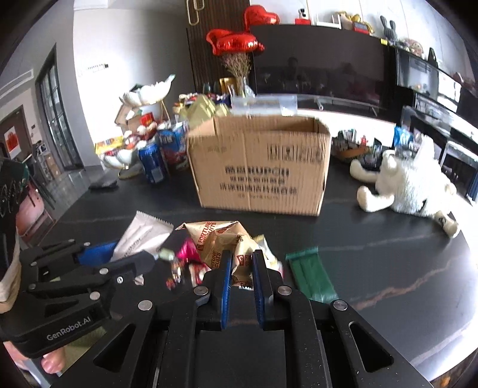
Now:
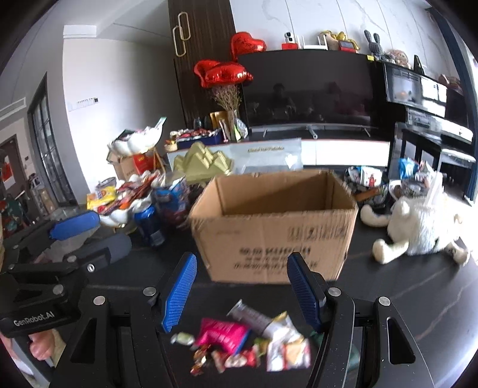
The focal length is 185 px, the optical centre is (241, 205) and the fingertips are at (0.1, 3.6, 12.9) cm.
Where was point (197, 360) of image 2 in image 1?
[174, 272]
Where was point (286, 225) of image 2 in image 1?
[265, 142]
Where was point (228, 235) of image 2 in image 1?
[216, 152]
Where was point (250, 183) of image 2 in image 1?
[244, 122]
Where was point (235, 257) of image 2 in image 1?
[221, 176]
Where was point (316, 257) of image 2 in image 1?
[295, 182]
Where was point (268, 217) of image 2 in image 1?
[249, 133]
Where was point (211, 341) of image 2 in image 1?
[189, 254]
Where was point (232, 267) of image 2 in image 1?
[219, 189]
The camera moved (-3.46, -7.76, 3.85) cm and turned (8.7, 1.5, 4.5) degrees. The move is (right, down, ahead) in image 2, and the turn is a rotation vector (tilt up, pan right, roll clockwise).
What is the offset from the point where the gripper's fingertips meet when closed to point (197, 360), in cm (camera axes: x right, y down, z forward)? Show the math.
Same point in image 1: (174, 272)
Lens distortion: too large to triangulate
Depth ≈ 18.5 cm
Right of the camera ≈ -6.2 cm
Down from the camera ≈ 21.7 cm
Offset = (right, down, depth) − fingertips = (-6.2, 21.7, 18.5) − (0.1, 3.6, 12.9) = (-6.3, 18.1, 5.6) cm
Would the fingertips close on that exact spot? no
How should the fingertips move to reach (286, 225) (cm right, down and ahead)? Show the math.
Same point in image 1: (265, 142)
Lens distortion: too large to triangulate
Depth ≈ 22.7 cm
Right of the camera ≈ 5.7 cm
Down from the camera ≈ 2.6 cm
Offset = (right, down, depth) − fingertips = (5.7, 2.6, 22.7) − (0.1, 3.6, 12.9) = (5.6, -1.0, 9.8) cm
Would the fingertips close on that exact spot? no
